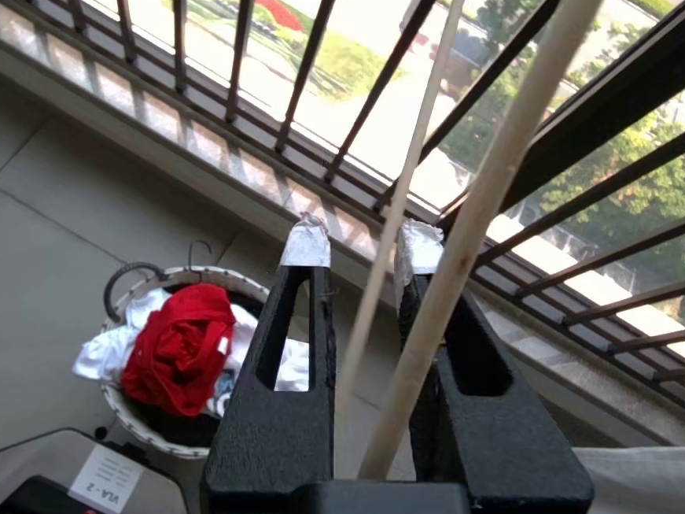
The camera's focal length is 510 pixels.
Which half of the photo could you skip when looking for the red garment at (171, 373), right or left? -> Right
To hold on to the red garment at (171, 373) for as long as possible while panning, which way should the camera go, left or right? -> Left
